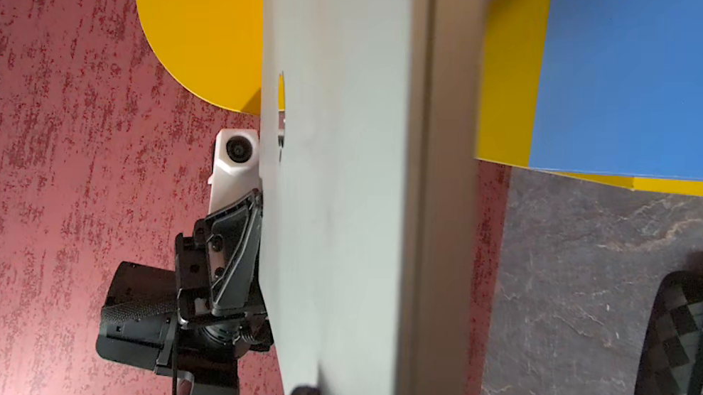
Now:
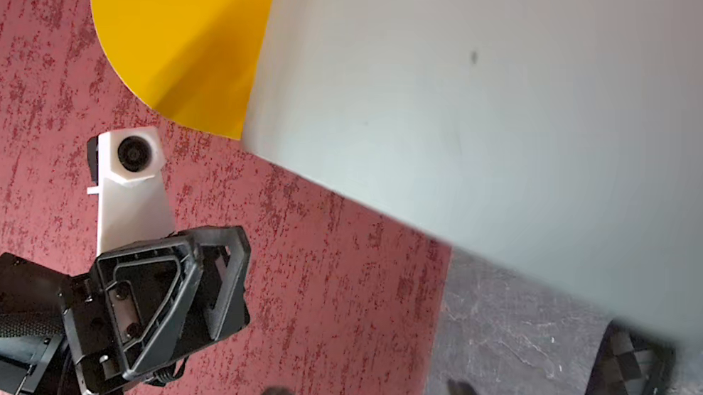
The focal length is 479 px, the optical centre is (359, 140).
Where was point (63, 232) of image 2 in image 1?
[135, 224]
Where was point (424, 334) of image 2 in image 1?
[481, 319]
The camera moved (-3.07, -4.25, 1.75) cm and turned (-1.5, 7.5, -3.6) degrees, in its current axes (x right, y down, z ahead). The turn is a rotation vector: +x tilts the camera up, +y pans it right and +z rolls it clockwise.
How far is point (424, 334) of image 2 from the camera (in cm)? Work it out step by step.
Match in image 1: (481, 319)
Lens distortion: small, but non-square pixels can throw off triangulation
Estimated depth ≈ 84.7 cm
